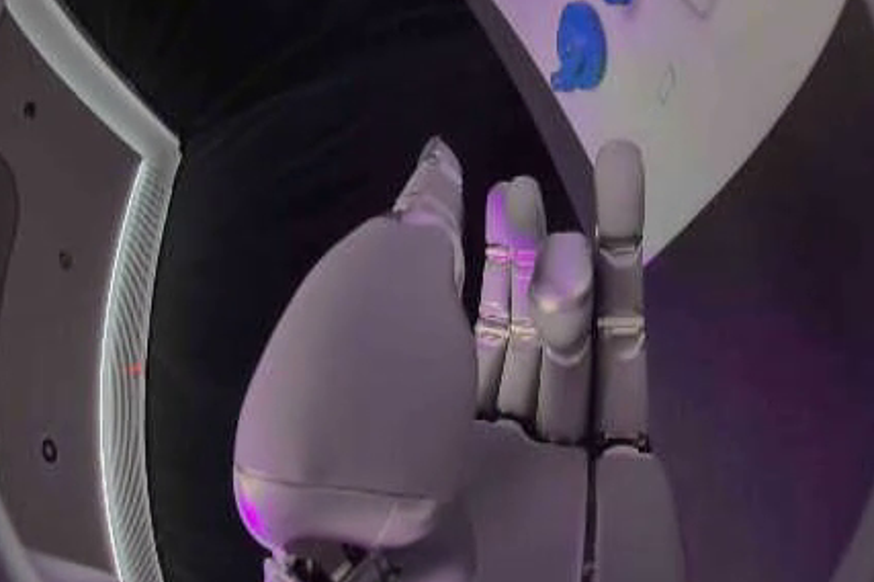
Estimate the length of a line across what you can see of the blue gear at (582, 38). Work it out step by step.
Actual size: about 5.8 cm
Endpoints: (576, 89), (587, 4)
Size in the image = sqrt((587 - 576)^2 + (89 - 4)^2) = 86 px
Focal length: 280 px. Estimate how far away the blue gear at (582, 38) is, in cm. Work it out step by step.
Distance from the camera = focal length * actual size / size in the image = 280 * 5.8 / 86 = 18.9 cm
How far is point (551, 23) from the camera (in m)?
0.217
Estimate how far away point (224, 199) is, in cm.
90.6
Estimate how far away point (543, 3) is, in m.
0.216
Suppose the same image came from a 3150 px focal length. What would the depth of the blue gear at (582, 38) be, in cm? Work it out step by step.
Distance from the camera = focal length * actual size / size in the image = 3150 * 5.8 / 86 = 212.4 cm
